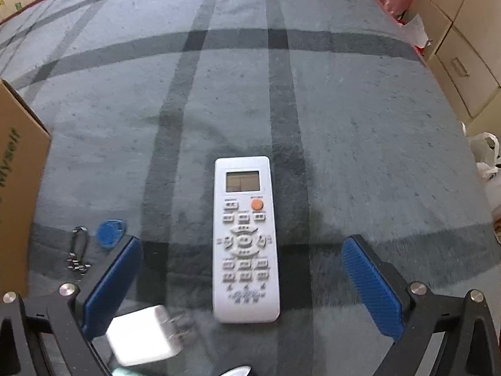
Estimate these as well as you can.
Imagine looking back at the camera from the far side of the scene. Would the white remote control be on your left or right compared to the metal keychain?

Left

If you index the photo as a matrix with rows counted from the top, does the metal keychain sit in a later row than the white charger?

No

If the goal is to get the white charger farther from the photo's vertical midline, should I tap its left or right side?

Right

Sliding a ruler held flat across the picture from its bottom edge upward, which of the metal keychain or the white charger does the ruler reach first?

The white charger

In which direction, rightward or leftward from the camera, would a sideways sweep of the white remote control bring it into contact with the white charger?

Leftward

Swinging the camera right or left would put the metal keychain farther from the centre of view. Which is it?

Right

